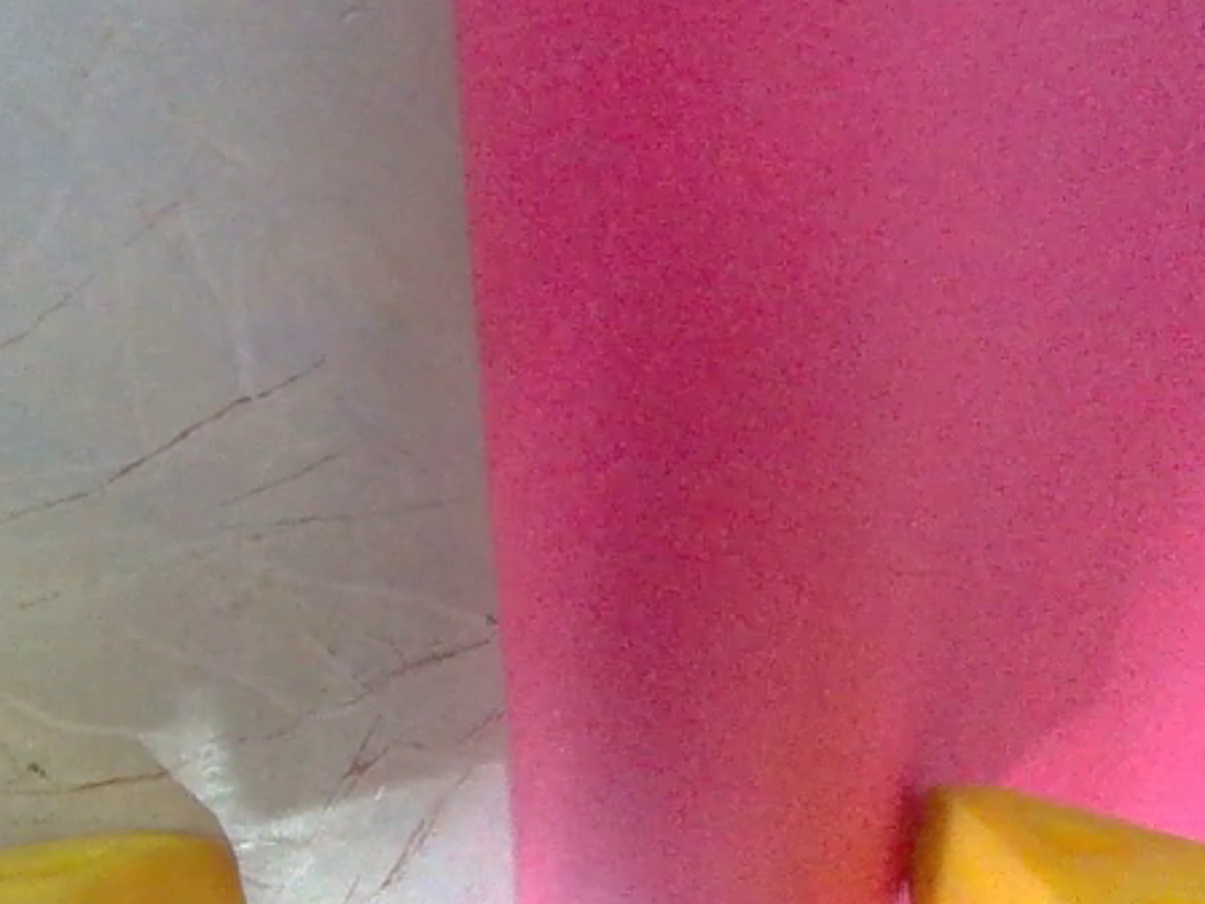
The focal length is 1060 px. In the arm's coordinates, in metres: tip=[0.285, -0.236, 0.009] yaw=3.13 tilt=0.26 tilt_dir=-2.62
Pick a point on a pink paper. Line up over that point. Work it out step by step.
Pink paper: pixel (940, 175)
Going straight down, the gripper lands at: (543, 844)
Error right in the image: about 0.027 m
Error up in the image: about 0.057 m
Image right, in the arm's axes = (cos(yaw), sin(yaw)) = (cos(3.13), sin(3.13)) = (-1.000, 0.012)
Image up, in the arm's axes = (-sin(yaw), cos(yaw)) = (-0.012, -1.000)
Move = error right * image right + error up * image up = 0.027 * (-1.000, 0.012) + 0.057 * (-0.012, -1.000) = (-0.028, -0.057) m
Target = tip + move = (0.285, -0.236) + (-0.028, -0.057) = (0.257, -0.293) m
Length of the move = sqrt((-0.028)^2 + (-0.057)^2) = 0.064 m
Lined up to begin with (within 0.02 m)? 0.064 >= 0.02, so no
